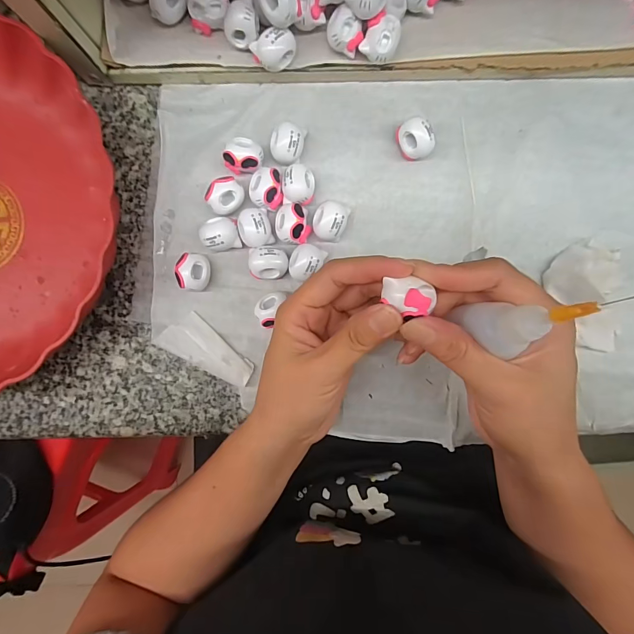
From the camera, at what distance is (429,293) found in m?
0.169

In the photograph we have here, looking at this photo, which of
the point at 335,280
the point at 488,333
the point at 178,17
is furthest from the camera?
the point at 178,17

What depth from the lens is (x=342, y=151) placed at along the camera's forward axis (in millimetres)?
254

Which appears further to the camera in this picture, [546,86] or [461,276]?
[546,86]

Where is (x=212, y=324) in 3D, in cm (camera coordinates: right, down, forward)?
(-7.2, 0.5, 25.5)

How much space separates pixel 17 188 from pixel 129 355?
0.142m

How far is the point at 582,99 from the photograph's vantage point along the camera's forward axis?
249mm

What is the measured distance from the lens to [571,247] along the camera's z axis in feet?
0.823

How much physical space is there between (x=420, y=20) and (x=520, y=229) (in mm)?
150

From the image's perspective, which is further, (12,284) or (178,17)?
(12,284)

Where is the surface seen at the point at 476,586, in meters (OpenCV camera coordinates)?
(0.091, 0.153, 0.214)

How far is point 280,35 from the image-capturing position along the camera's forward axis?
0.221m

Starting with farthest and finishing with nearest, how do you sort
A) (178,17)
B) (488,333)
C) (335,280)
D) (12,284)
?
(12,284)
(178,17)
(335,280)
(488,333)

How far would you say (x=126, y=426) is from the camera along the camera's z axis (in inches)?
10.41

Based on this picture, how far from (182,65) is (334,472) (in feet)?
1.008

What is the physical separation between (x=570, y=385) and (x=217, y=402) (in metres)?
0.209

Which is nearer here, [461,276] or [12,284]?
[461,276]

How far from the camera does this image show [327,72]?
0.244 m

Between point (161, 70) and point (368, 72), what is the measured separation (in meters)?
0.136

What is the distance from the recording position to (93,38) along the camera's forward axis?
227mm

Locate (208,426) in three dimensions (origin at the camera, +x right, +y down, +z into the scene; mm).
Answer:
(-76, 77, 262)

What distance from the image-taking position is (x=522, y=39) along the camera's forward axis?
0.236 m

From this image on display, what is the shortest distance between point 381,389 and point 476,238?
119 millimetres
